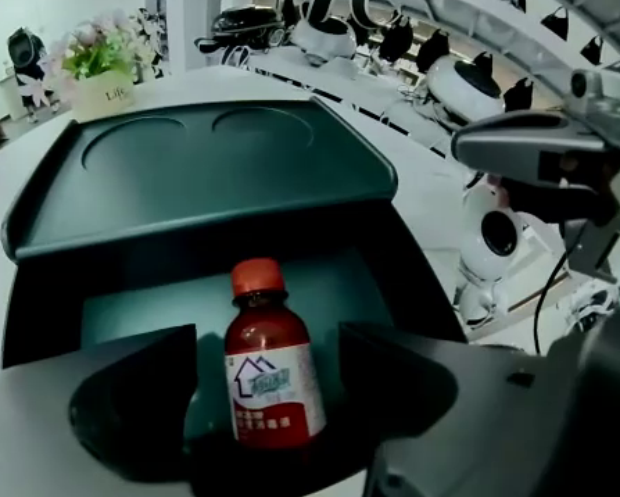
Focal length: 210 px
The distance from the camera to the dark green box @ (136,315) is 111 millimeters.
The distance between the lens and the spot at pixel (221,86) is 348 millimeters.
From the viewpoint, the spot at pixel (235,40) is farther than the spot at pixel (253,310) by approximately 568 millimeters.
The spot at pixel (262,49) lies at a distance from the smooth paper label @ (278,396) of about 1247 millimeters.
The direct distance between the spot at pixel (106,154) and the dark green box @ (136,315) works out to 118 millimeters.
